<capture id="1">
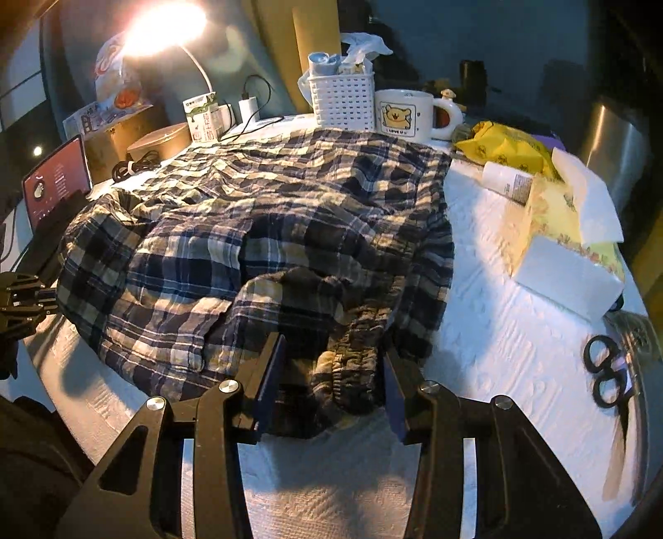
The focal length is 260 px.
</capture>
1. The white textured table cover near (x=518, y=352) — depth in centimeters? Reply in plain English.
I'd say 12.0 centimeters.
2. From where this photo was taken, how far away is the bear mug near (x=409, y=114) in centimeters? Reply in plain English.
Close to 31.3 centimeters.
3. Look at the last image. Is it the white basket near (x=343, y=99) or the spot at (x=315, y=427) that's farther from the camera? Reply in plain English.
The white basket near (x=343, y=99).
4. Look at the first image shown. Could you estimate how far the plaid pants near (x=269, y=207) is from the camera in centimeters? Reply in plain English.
Somewhere near 15.7 centimeters.
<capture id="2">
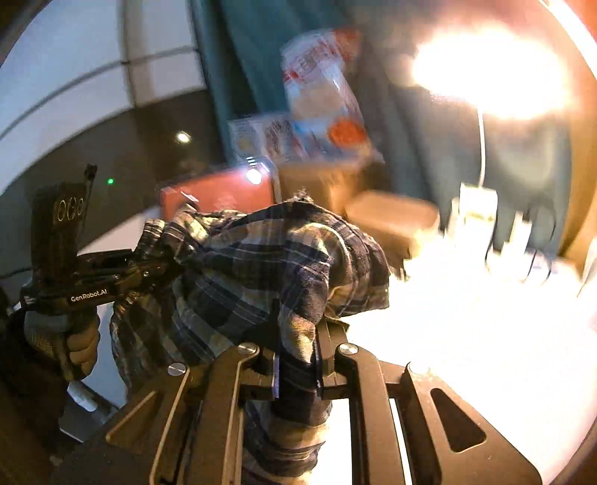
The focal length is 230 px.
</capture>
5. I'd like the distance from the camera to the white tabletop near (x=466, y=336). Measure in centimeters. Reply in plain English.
Somewhere near 19.5 centimeters.
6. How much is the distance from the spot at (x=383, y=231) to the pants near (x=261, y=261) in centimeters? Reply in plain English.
27.3 centimeters
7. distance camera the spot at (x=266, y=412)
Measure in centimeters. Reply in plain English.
I'd say 8.3 centimeters.
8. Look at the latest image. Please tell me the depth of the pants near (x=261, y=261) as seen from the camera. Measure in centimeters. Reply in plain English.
Roughly 11.9 centimeters from the viewpoint.
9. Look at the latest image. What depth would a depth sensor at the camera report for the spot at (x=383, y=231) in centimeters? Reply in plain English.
Approximately 34.2 centimeters.
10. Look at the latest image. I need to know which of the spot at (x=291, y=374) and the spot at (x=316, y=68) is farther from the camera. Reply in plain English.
The spot at (x=316, y=68), I'd say.
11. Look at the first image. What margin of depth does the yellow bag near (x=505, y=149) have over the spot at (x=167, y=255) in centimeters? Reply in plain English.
5.4 centimeters farther.
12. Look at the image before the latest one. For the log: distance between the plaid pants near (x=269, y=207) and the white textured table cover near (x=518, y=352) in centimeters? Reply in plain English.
That's roughly 18.3 centimeters.
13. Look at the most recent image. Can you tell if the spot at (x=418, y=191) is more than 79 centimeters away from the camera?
no
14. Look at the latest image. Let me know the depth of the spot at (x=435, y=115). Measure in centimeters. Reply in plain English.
The spot at (x=435, y=115) sits about 27.1 centimeters away.
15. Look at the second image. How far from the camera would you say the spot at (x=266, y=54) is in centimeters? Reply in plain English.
Looks like 40.9 centimeters.
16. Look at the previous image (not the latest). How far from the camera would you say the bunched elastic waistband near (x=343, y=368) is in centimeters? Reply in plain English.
That's 10.1 centimeters.
